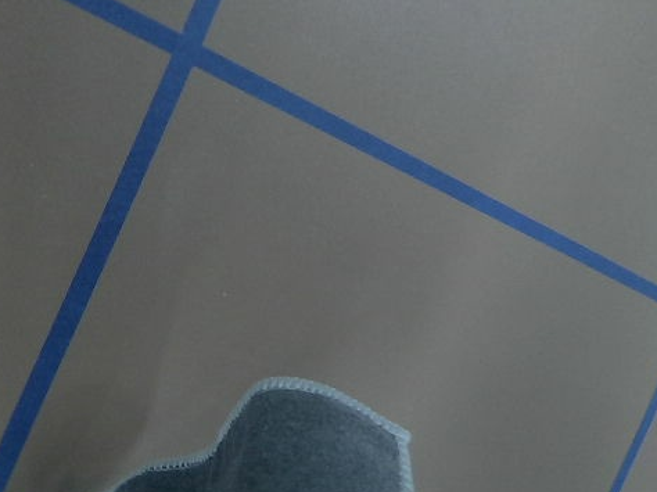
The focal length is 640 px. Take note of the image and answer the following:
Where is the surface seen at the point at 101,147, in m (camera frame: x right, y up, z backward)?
(-0.100, 0.043, -0.289)

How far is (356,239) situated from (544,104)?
5.47 inches

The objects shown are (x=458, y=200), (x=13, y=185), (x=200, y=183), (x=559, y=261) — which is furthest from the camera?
(x=559, y=261)

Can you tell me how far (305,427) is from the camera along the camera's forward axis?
215mm

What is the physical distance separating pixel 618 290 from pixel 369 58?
234mm

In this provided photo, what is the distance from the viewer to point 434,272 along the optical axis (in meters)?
0.37

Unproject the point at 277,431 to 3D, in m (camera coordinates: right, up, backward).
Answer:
(-0.017, -0.062, -0.214)

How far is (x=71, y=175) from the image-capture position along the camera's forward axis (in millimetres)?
287

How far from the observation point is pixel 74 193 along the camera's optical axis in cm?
28.9

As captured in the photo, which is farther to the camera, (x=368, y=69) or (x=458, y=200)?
(x=458, y=200)

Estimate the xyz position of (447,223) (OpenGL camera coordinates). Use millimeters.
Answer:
(67, 13, -363)

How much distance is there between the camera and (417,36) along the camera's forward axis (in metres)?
0.34

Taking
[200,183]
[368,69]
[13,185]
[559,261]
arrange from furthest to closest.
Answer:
[559,261]
[368,69]
[200,183]
[13,185]

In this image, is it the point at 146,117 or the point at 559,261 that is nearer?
the point at 146,117

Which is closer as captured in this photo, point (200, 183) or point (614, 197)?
point (200, 183)

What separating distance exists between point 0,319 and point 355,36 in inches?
8.29

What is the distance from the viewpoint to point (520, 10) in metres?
0.35

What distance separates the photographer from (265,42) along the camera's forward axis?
0.31m

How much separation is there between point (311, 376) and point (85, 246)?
134 mm

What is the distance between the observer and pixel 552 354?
41.2 centimetres

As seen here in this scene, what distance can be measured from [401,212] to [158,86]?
140 millimetres

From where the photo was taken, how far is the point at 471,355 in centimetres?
38.8

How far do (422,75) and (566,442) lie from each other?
26.7cm
